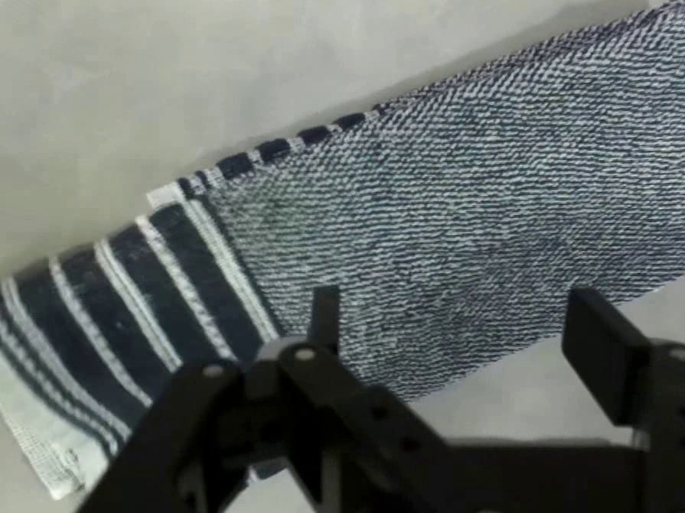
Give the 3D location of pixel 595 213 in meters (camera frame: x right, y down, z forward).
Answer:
(0.144, -0.024, 0.315)

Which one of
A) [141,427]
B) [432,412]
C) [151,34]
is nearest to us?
[141,427]

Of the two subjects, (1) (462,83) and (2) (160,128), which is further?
(1) (462,83)

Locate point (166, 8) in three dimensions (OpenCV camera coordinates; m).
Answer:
(-0.072, -0.103, 0.233)

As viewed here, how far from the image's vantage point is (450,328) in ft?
1.010

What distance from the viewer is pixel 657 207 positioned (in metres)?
0.328

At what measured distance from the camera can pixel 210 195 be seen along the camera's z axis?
0.251 meters

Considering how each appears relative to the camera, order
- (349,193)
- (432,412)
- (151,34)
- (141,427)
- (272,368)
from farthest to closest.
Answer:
(432,412) → (349,193) → (151,34) → (272,368) → (141,427)

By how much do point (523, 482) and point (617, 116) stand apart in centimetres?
27.2

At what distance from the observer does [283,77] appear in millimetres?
255

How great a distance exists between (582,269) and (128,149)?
25.1 cm

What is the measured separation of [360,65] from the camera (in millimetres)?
264

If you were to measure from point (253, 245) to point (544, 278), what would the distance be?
0.168 metres

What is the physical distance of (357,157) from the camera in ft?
0.868

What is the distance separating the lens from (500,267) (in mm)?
306

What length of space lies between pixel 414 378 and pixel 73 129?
0.207m

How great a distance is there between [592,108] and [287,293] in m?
0.189

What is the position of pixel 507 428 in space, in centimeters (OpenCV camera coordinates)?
(10.5, 11.0, 35.7)

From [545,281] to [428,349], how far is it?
7.8cm

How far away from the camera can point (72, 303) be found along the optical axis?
0.249 metres

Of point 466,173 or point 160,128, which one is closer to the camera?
point 160,128

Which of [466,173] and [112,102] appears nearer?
[112,102]

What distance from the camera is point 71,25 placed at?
22.4 cm
